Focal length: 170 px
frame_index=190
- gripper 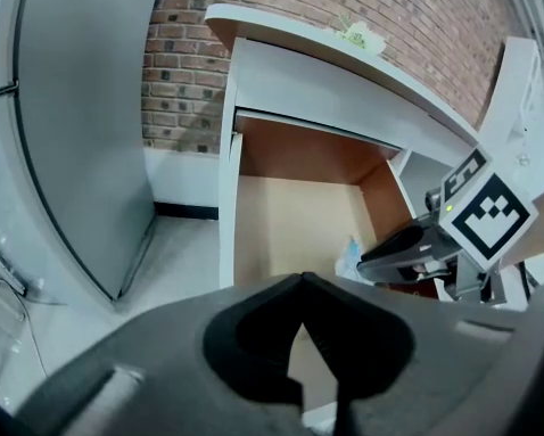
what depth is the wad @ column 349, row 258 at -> approximately 8.3 inches
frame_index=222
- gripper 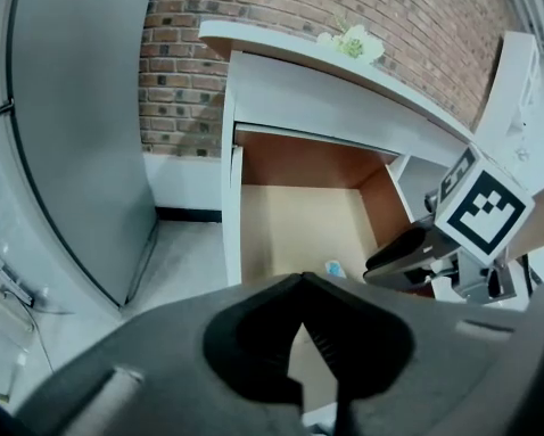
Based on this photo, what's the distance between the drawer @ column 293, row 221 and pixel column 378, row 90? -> approximately 9.8 inches
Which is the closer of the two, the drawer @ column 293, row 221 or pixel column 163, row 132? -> the drawer @ column 293, row 221
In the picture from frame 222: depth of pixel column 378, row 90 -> approximately 5.8 inches
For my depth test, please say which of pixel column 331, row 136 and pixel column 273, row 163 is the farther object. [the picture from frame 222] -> pixel column 273, row 163
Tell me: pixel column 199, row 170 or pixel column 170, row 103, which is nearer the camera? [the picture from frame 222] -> pixel column 170, row 103
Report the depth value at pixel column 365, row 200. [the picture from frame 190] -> approximately 13.8 inches
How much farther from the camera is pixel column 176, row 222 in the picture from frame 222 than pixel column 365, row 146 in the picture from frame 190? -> 24.4 inches
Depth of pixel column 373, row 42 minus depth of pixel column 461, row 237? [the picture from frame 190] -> approximately 2.7 inches
